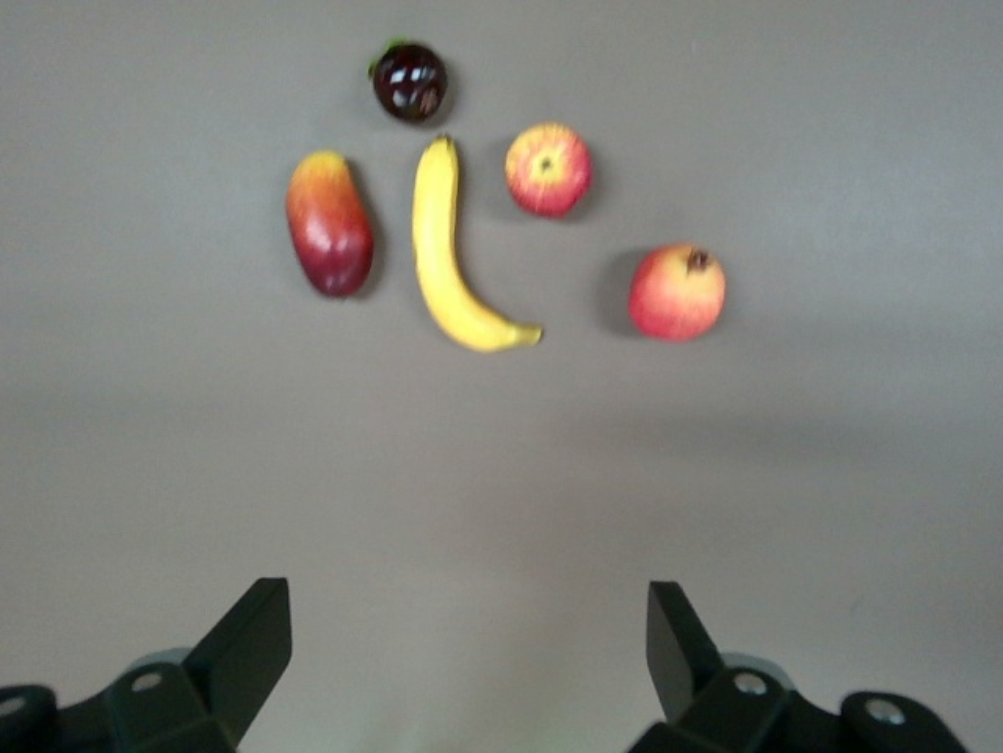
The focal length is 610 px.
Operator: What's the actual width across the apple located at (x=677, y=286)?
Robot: 7.3 centimetres
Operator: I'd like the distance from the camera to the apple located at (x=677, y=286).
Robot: 47.2 centimetres
